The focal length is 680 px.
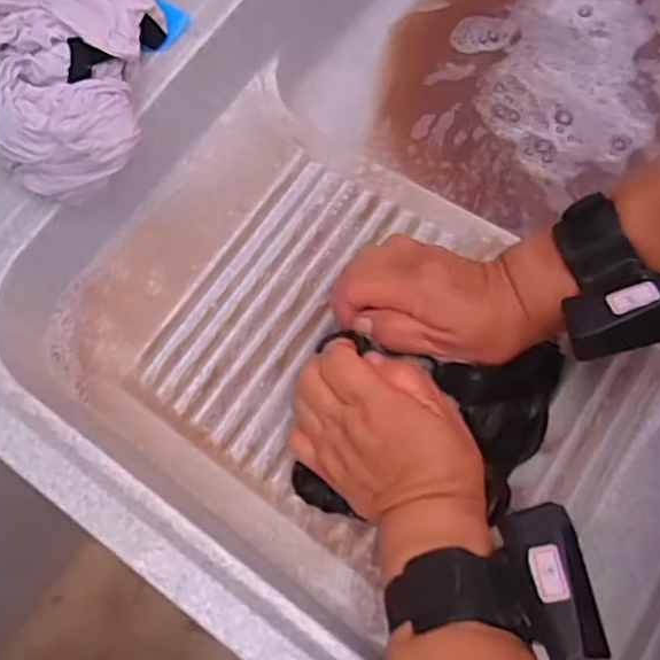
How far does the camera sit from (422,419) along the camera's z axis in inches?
15.29

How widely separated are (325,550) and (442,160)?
38.6cm

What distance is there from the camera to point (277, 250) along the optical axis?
0.527 meters

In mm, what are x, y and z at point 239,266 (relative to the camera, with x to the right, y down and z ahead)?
(-70, -53, 528)

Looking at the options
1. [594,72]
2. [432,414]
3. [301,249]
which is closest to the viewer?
[432,414]

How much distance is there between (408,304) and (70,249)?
0.280 metres

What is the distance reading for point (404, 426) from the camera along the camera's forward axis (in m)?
0.387

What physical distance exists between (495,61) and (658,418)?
0.403 meters

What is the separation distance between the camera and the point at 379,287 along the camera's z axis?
0.406 m

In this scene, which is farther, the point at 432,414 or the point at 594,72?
the point at 594,72

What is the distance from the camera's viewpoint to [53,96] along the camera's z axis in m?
0.404

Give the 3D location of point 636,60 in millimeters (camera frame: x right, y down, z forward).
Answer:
(311, -277, 661)

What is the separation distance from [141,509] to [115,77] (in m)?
0.269

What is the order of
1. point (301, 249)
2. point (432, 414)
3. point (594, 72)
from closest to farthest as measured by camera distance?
point (432, 414), point (301, 249), point (594, 72)

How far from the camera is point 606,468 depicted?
1.431 ft

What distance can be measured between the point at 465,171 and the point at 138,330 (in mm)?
340

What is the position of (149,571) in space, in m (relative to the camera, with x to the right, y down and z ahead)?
(-0.100, 0.131, 0.400)

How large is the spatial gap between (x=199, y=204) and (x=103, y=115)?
0.143m

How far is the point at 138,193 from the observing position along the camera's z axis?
544 mm

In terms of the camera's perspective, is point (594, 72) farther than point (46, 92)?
Yes

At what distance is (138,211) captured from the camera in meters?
0.544

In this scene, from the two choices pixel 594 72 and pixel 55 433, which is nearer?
pixel 55 433

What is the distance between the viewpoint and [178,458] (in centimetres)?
49.1
